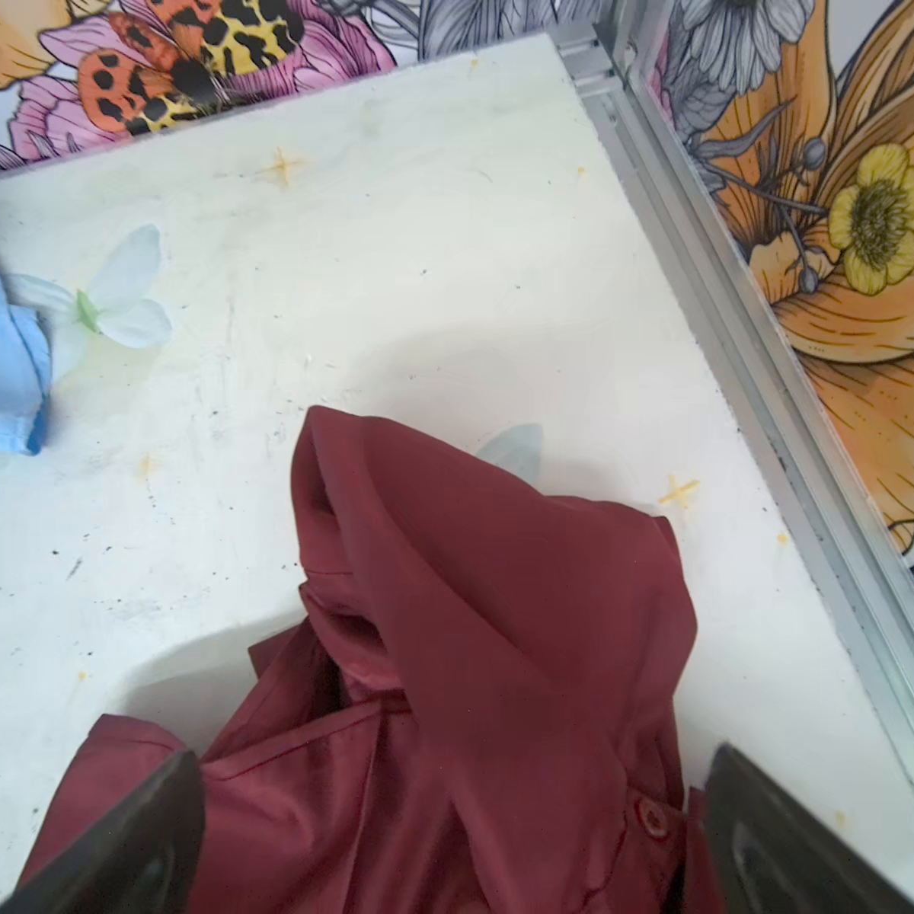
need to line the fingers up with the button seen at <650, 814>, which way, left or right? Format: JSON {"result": "right"}
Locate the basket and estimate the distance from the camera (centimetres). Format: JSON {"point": null, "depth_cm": null}
